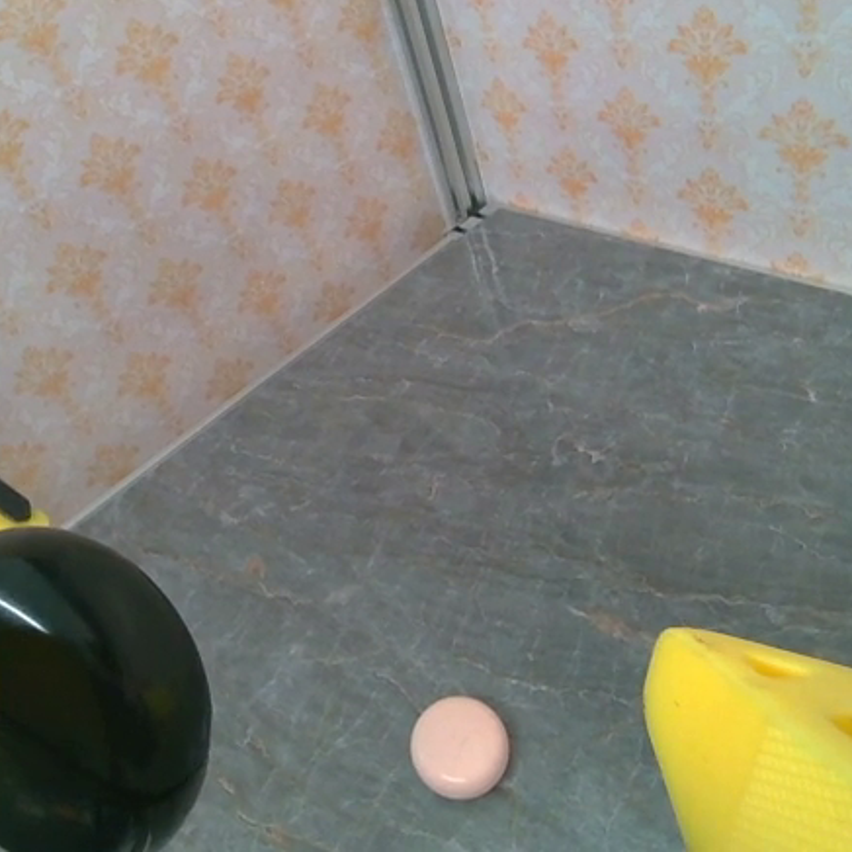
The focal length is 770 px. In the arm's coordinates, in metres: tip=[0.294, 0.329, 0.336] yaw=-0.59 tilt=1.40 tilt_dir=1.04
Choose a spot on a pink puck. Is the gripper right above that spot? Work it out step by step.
Pink puck: at (462, 749)
Going straight down, the gripper lands: below the picture
Offset right in the picture: about -0.033 m
Offset up in the picture: about 0.138 m
Picture right, in the arm's axes = (cos(yaw), sin(yaw)) = (cos(-0.59), sin(-0.59)) = (0.831, -0.556)
Picture up, in the arm's axes = (-sin(yaw), cos(yaw)) = (0.556, 0.831)
Move = offset right * picture right + offset up * picture up = -0.033 * (0.831, -0.556) + 0.138 * (0.556, 0.831) = (0.049, 0.133) m
Goal = tip + move = (0.294, 0.329) + (0.049, 0.133) = (0.343, 0.462) m
Distance to move = sqrt(0.049^2 + 0.133^2) = 0.142 m
Lined up (within 0.02 m)? 0.142 >= 0.02, so no
